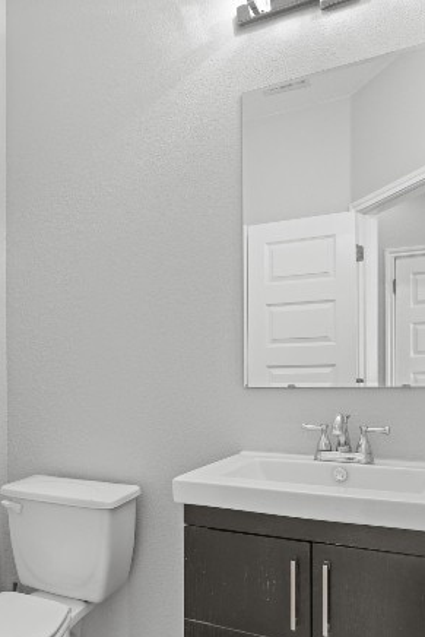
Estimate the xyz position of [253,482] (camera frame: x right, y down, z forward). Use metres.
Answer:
(0.09, 0.38, 1.35)

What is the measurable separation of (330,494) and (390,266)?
29.3 inches

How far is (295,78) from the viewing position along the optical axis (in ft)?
6.17

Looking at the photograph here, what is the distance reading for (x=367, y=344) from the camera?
1.73 meters

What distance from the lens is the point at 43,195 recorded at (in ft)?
7.53

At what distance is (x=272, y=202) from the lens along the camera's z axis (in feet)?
6.18

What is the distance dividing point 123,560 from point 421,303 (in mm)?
1246

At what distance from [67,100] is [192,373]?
1.16 meters

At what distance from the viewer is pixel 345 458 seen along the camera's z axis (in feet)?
5.44

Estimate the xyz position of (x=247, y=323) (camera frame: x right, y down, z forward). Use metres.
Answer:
(0.11, 0.02, 1.89)

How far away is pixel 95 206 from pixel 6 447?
1.02m

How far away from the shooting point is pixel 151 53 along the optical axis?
2123 millimetres

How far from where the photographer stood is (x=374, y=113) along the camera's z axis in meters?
1.78

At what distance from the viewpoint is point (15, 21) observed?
7.90 feet

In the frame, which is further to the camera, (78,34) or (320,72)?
(78,34)

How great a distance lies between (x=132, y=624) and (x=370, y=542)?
116 centimetres

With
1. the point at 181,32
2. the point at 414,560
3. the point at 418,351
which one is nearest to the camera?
the point at 414,560

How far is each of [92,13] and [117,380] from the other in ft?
4.48

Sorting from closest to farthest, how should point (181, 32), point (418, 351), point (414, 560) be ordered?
1. point (414, 560)
2. point (418, 351)
3. point (181, 32)

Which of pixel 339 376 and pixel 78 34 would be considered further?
pixel 78 34

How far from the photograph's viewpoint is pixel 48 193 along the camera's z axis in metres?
2.28

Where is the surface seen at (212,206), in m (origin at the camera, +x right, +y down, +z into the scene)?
(0.00, -0.36, 1.97)

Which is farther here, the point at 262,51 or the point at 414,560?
the point at 262,51
